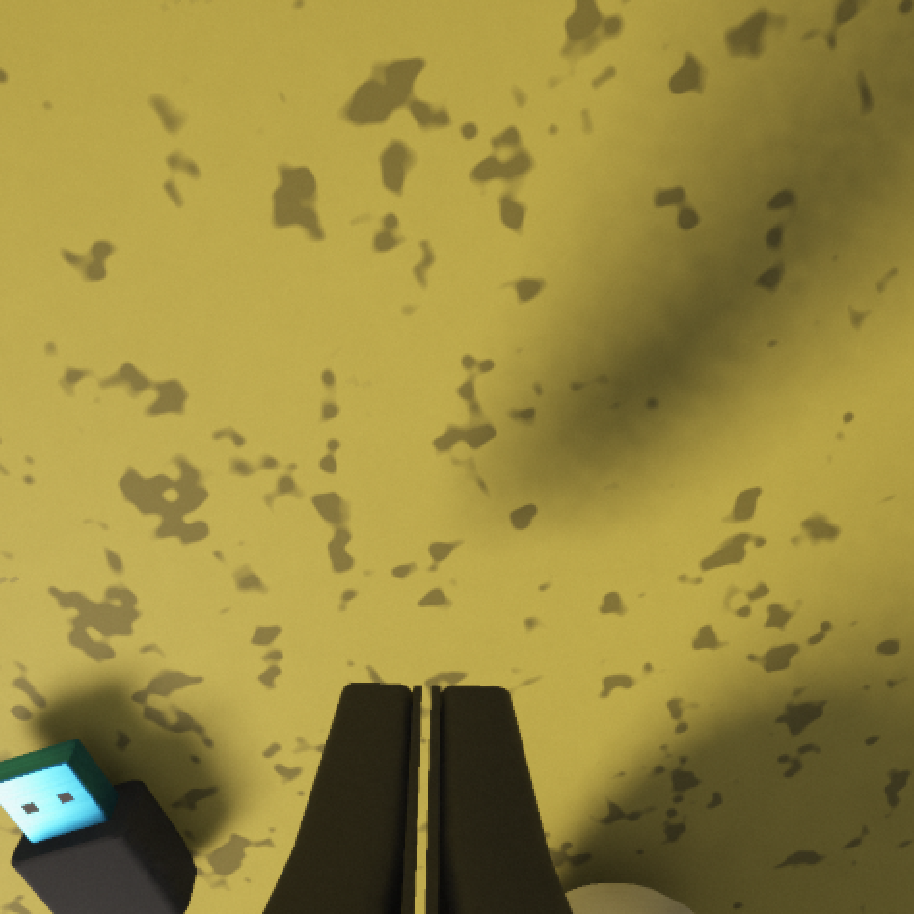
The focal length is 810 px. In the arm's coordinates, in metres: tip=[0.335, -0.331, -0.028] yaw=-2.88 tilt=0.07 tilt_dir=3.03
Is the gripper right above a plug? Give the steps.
Plug: at (91, 835)
Where the gripper would land: (419, 623)
Error right in the image ≈ -0.045 m
Error up in the image ≈ -0.028 m
Image right, in the arm's axes = (cos(yaw), sin(yaw)) = (cos(-2.88), sin(-2.88)) = (-0.966, -0.259)
Image up, in the arm's axes = (-sin(yaw), cos(yaw)) = (0.259, -0.966)
Move = error right * image right + error up * image up = -0.045 * (-0.966, -0.259) + (-0.028) * (0.259, -0.966) = (0.036, 0.039) m
Goal = tip + move = (0.335, -0.331) + (0.036, 0.039) = (0.371, -0.292) m
Distance to move = sqrt(0.036^2 + 0.039^2) = 0.053 m
Lined up (within 0.02 m)? 0.053 >= 0.02, so no
